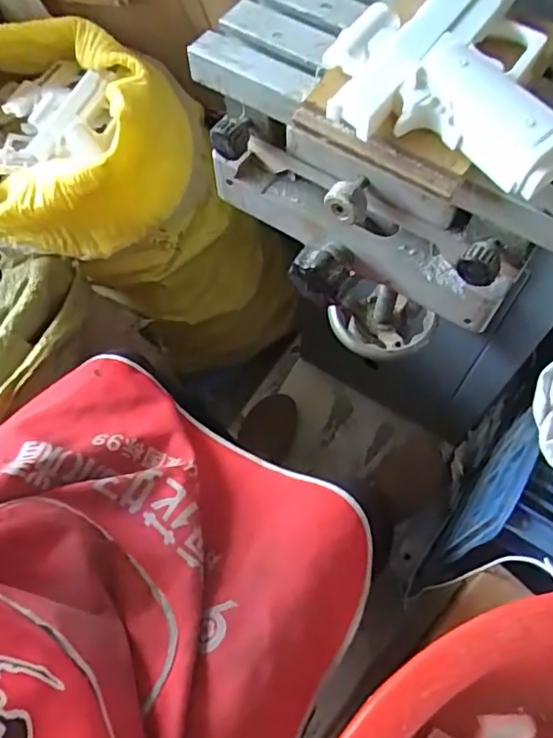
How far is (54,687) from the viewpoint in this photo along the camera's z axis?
256 mm

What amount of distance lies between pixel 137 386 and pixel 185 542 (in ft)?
0.630

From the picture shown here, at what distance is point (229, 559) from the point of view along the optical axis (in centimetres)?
50.0

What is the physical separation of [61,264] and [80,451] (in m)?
0.293

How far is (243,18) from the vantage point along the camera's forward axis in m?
0.338

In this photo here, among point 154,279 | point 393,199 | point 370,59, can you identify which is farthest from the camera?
point 154,279

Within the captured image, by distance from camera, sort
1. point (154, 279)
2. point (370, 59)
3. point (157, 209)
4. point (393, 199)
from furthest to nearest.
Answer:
1. point (154, 279)
2. point (157, 209)
3. point (393, 199)
4. point (370, 59)

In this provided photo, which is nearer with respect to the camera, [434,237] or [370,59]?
[370,59]

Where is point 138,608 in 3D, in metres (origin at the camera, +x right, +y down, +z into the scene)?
(-0.110, 0.191, 0.465)

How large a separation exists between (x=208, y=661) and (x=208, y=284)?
23.51 inches

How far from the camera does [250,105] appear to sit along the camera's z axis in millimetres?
330

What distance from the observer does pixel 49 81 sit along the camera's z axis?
774 millimetres

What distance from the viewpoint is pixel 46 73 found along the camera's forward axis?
31.34 inches

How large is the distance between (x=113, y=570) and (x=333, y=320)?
315 mm

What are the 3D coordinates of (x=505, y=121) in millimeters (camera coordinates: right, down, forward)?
(102, -110, 257)

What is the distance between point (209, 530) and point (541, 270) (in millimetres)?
419

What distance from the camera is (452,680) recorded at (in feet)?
1.382

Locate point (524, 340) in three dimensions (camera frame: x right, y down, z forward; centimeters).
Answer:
(29.5, -3.4, 68.5)

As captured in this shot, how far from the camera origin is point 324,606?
0.472 m

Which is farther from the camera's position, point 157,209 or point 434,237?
point 157,209

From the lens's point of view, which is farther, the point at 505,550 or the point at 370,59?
the point at 505,550

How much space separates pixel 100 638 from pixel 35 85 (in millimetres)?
685

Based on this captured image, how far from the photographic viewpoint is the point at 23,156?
2.413ft
